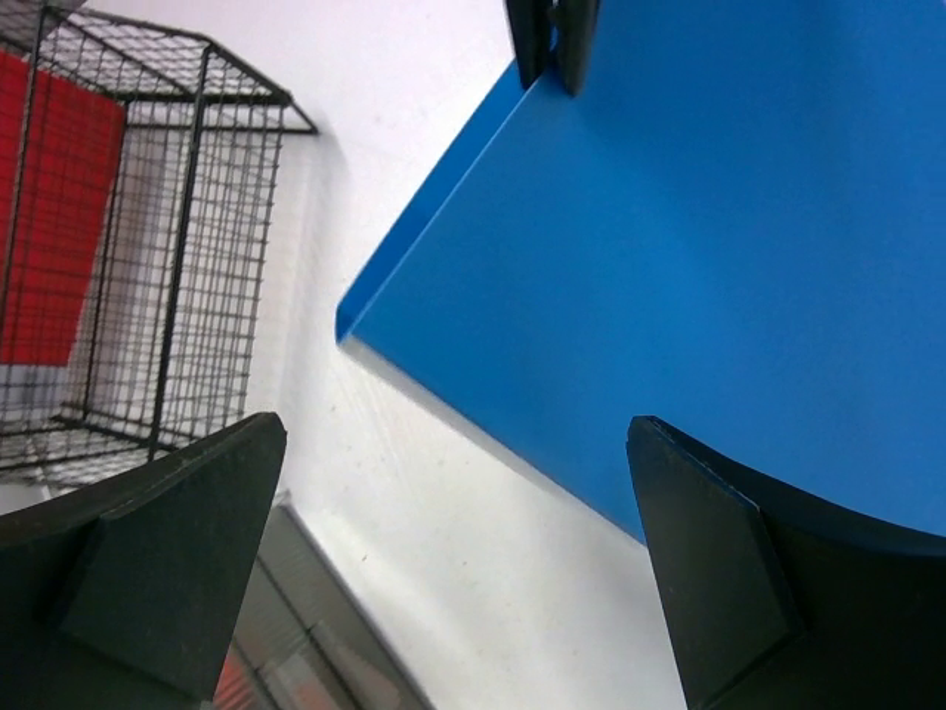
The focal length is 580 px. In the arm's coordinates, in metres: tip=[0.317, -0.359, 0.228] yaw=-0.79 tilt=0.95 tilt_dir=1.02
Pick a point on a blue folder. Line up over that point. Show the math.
Blue folder: pixel (698, 243)
Going straight down, the gripper lands at: (461, 424)
Offset right in the picture ≈ 0.062 m
Offset up in the picture ≈ 0.054 m
Picture right, in the arm's axes = (cos(yaw), sin(yaw)) = (cos(-0.79), sin(-0.79)) = (0.704, -0.710)
Picture up, in the arm's axes = (-sin(yaw), cos(yaw)) = (0.710, 0.704)
Move = offset right × picture right + offset up × picture up = 0.062 × (0.704, -0.710) + 0.054 × (0.710, 0.704) = (0.082, -0.006) m
Target = tip + move = (0.317, -0.359) + (0.082, -0.006) = (0.399, -0.365) m
Length of the move = √(0.082² + (-0.006)²) = 0.082 m
Lined up before moving (within 0.02 m)? 0.082 ≥ 0.02, so no
